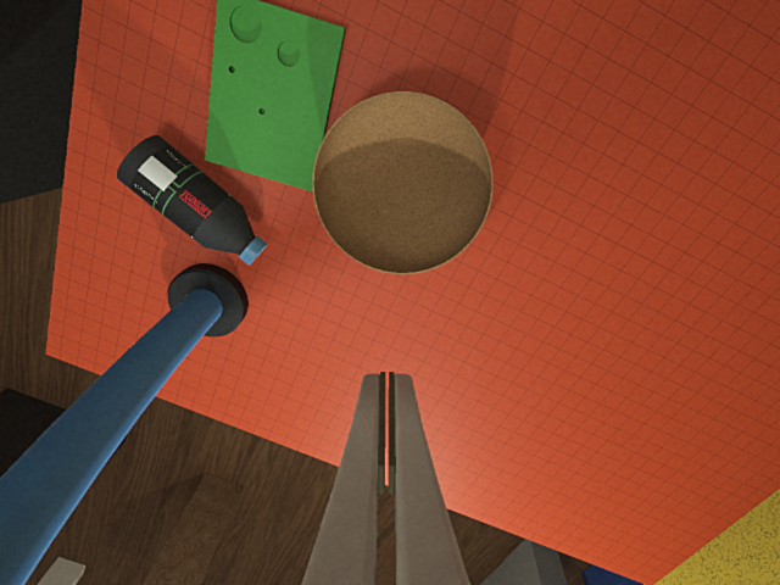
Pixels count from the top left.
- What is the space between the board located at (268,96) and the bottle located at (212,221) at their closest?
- 0.4 inches
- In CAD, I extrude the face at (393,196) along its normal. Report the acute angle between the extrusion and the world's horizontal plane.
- 90 degrees
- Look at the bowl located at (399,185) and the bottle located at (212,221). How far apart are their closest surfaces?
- 3.1 inches
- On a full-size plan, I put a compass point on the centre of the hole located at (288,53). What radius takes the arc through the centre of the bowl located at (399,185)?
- 6.1 inches
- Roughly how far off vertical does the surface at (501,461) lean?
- 90 degrees
